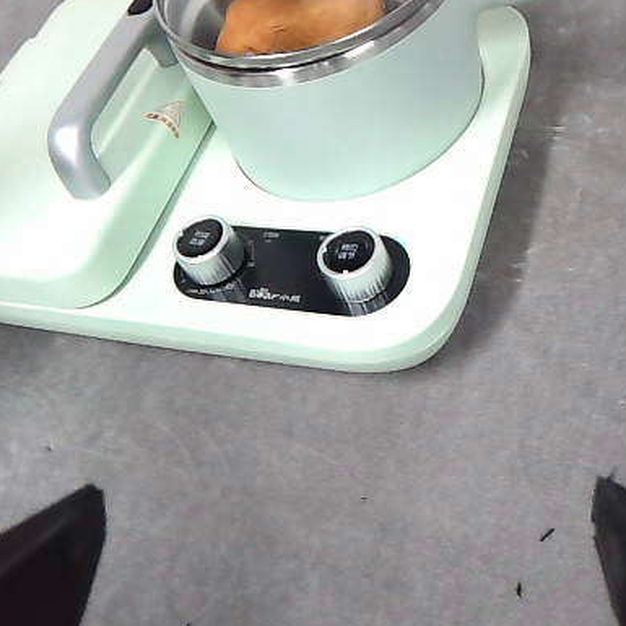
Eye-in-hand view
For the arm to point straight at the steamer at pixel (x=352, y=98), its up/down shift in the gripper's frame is 49 mm up.
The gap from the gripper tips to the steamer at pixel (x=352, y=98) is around 260 mm.
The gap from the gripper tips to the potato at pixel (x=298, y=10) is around 298 mm.
